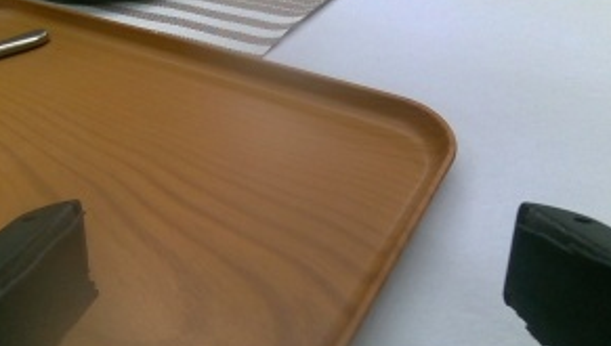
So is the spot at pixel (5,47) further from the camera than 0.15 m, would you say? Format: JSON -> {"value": true}
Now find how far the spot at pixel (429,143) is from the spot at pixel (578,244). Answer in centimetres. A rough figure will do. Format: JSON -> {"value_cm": 13}
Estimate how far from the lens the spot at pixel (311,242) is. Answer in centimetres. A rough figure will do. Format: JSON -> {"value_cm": 17}
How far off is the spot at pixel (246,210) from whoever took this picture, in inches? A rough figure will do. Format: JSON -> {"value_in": 7}
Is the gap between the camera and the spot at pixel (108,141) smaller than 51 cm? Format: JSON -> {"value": true}
